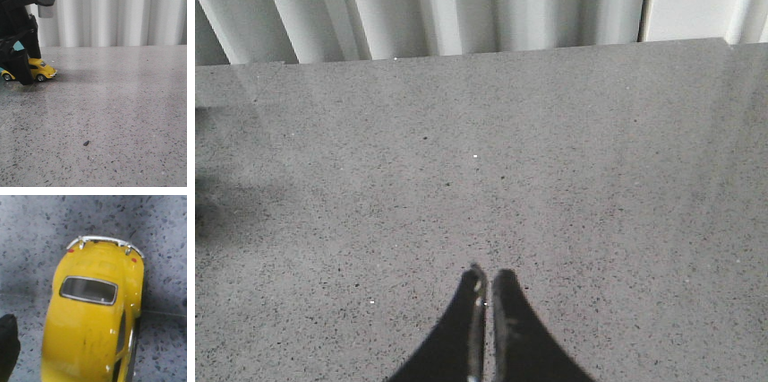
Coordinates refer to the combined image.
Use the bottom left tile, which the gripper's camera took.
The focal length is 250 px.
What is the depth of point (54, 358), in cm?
10.3
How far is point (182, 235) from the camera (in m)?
0.124
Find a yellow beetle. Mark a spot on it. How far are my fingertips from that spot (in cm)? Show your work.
Where the fingertips would meet: pixel (101, 343), depth ≈ 11.6 cm
Yellow beetle: pixel (91, 333), depth ≈ 9.9 cm
Forward = object depth - fingertip depth = 9.9 - 11.6 = -1.7 cm
Right of the fingertips ≈ -0.4 cm
Down from the fingertips ≈ -0.9 cm
Straight-line distance = √(forward² + right² + down²) = √((-1.7)² + (-0.4)² + (-0.9)²) = 2.0 cm
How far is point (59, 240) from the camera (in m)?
0.142
